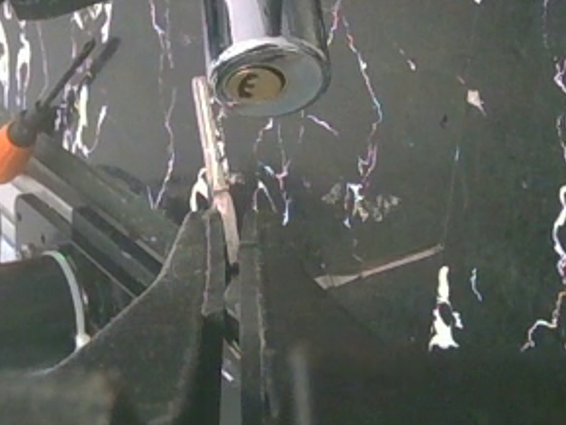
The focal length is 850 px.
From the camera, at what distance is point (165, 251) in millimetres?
405

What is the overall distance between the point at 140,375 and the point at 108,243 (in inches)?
15.42

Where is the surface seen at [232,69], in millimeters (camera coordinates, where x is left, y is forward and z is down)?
(10, 162, -28)

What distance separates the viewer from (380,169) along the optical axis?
27.4 centimetres

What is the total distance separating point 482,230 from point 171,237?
0.19 m

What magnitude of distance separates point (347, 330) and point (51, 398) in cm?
6.2

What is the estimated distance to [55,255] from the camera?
1.546ft

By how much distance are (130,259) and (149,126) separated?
80 mm

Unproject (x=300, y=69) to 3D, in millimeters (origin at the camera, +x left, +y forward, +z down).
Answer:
(-3, 164, -28)

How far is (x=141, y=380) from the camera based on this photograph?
0.08 metres

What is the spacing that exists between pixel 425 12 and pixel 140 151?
198 millimetres

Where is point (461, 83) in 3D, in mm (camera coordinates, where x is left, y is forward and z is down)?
(-50, 241, -37)

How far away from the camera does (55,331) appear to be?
45.4 cm

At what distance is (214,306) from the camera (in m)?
0.10

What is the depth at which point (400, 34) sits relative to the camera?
25.7 centimetres

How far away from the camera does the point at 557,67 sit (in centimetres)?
21.5

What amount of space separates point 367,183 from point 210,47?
0.407 ft

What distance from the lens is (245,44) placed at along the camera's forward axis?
15.9 cm
